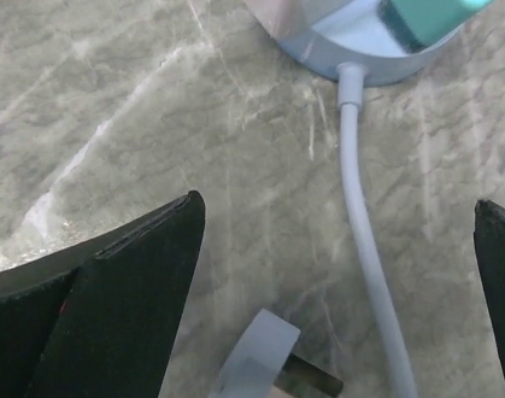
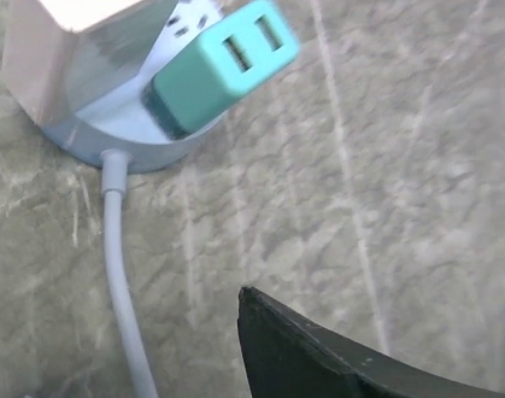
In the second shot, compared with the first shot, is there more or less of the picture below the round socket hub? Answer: less
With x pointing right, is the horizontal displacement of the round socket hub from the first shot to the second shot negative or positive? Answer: negative
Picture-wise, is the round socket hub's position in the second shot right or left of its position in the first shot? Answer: left
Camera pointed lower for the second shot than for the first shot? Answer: no
